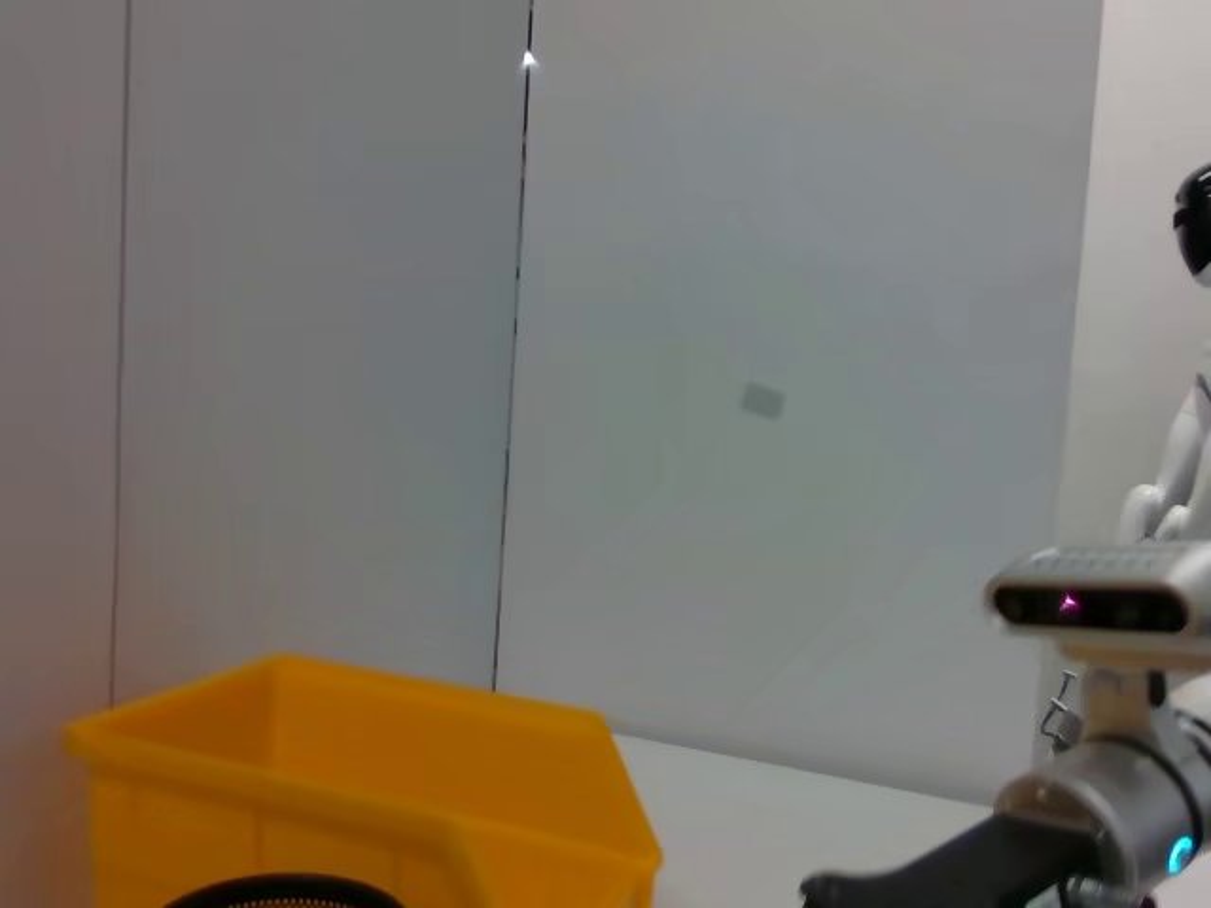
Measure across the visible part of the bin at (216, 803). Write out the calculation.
Real size ≈ 22.7 cm
Edges: (91, 782), (629, 782)
Size in the image = 629 − 91 = 538 px
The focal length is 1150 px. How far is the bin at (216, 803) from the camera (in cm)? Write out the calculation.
Depth = focal length × real size / size in the image = 1150 × 22.7 / 538 = 48.5 cm
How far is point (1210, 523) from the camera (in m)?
1.752
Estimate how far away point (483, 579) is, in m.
0.891
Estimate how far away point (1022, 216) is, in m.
0.776
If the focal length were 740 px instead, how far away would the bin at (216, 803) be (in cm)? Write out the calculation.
Depth = focal length × real size / size in the image = 740 × 22.7 / 538 = 31.2 cm
